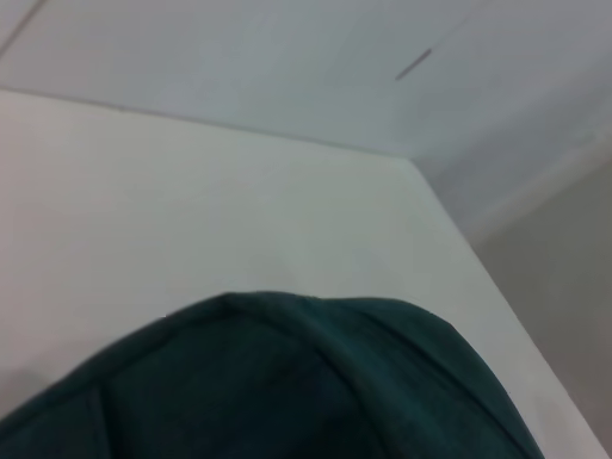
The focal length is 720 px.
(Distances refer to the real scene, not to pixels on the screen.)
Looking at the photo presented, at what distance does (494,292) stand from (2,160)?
24.45 inches

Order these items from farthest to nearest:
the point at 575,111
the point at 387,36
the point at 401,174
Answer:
the point at 575,111 → the point at 401,174 → the point at 387,36

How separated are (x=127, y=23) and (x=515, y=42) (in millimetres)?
448

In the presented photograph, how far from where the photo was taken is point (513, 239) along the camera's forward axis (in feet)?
5.643

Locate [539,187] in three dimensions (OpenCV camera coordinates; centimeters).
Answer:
(47.6, -8.5, 148.3)

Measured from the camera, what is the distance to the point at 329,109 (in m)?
0.684

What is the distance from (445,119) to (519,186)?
57.1 centimetres

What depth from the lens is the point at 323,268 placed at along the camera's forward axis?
2.002ft

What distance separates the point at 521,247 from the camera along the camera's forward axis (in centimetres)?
171.4

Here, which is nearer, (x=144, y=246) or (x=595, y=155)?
(x=144, y=246)

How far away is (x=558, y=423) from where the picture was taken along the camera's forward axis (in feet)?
2.582

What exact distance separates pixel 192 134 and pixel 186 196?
0.240ft

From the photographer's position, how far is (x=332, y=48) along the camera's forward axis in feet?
1.908

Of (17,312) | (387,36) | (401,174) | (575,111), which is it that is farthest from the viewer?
(575,111)

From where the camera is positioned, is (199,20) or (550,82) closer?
(199,20)

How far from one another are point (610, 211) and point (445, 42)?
3.588 feet

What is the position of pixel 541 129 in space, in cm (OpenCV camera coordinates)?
(35.1, -15.0, 108.7)

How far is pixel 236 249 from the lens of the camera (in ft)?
1.742

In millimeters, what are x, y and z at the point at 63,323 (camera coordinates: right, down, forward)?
(-124, 48, 376)

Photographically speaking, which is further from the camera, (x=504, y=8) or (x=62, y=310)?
(x=504, y=8)

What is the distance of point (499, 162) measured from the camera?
114.9 centimetres

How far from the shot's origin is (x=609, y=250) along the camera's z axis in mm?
1623

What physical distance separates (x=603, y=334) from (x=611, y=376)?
0.324 feet
